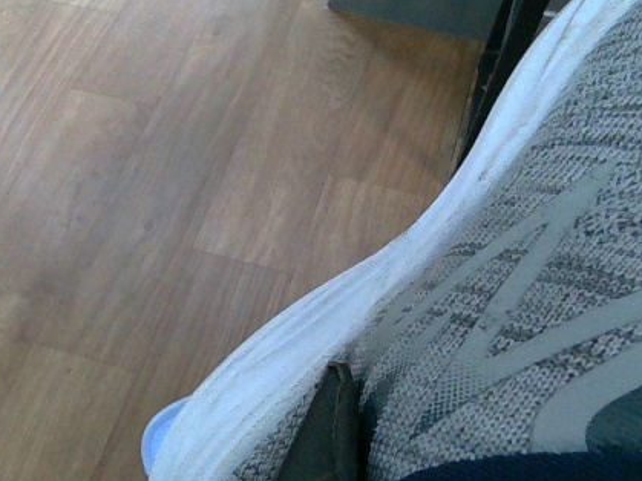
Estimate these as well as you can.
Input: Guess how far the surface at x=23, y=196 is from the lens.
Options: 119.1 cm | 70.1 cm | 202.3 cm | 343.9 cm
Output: 70.1 cm
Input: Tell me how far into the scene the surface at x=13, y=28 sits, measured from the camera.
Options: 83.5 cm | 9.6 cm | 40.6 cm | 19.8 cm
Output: 83.5 cm
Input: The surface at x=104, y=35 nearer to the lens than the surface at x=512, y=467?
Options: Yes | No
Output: No
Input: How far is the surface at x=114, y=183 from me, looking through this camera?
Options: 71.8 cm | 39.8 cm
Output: 71.8 cm
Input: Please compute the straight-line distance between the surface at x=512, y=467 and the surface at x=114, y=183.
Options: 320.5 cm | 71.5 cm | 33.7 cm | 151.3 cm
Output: 71.5 cm
